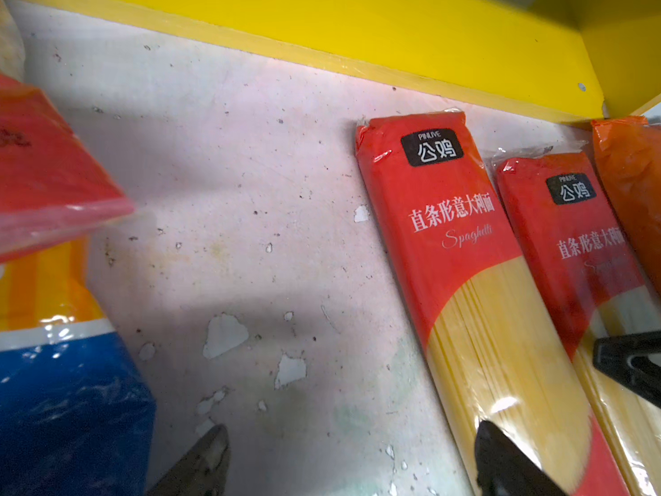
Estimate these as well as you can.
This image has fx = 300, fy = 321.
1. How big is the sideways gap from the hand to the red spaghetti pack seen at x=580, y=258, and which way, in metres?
Just about 0.15 m to the right.
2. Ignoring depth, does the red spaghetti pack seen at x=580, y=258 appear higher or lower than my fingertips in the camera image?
The red spaghetti pack seen at x=580, y=258 is higher in the camera image.
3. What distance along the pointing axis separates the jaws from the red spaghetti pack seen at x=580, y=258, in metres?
Roughly 0.11 m ahead of the tips.
